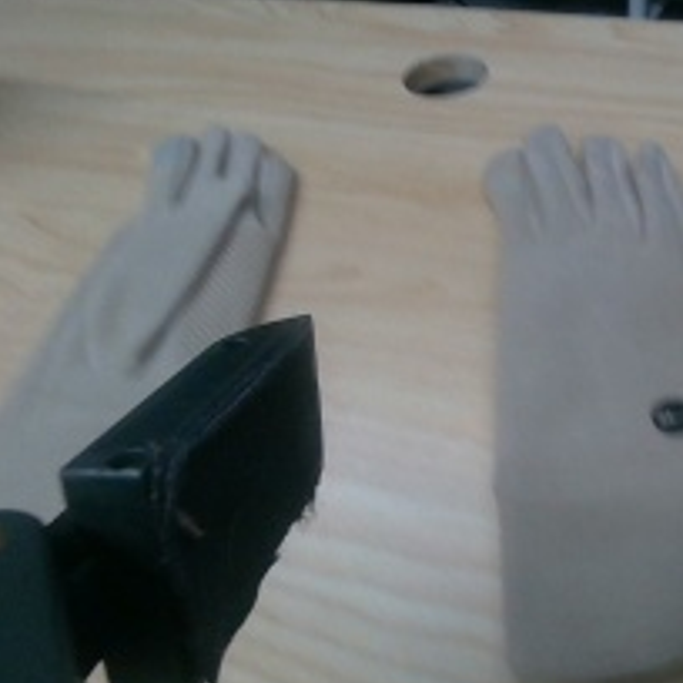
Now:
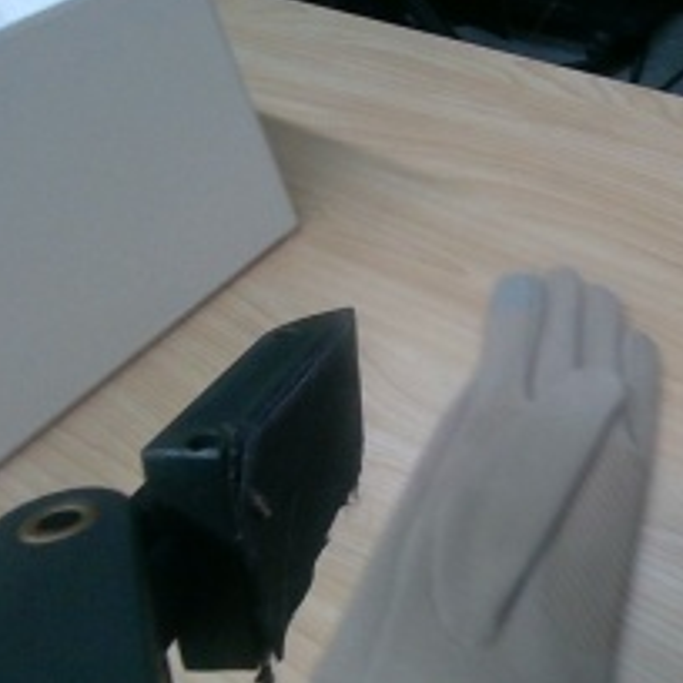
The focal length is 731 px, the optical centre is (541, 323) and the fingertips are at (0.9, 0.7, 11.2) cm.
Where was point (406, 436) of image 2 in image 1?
[73, 271]
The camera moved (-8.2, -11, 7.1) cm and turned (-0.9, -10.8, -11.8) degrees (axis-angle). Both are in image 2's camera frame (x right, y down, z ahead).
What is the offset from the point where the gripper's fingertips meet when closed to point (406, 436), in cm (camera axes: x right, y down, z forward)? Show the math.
Same point in image 1: (73, 271)
Lens distortion: small
Without the rotation = (73, 271) rotated by (0.9, 10.8, 11.8) degrees = (266, 192)
Parallax in y = 192 − 436 = -244 px
Pixels from centre = 192 − 323 = -131 px
Depth = (focal length × move down − pixels from centre × move ahead) / parallax = (731 × (-11) − (-131) × 7.1) / (-244) = (-8041 − (-930.1)) / (-244) = -7110.9 / (-244) = 29.1 cm
Right of the camera = (x − centre x) × depth / focal length = (406 − 541) × 29.1 / 731 = -5.4 cm
Down from the camera = (y − centre y) × depth / focal length = (436 − 323) × 29.1 / 731 = 4.5 cm
Offset = (right, down, depth) − fingertips = (-5.4, 4.5, 29.1) − (0.9, 0.7, 11.2) = (-6.3, 3.8, 17.9) cm
If I closed now, would that point be between the fingertips? no
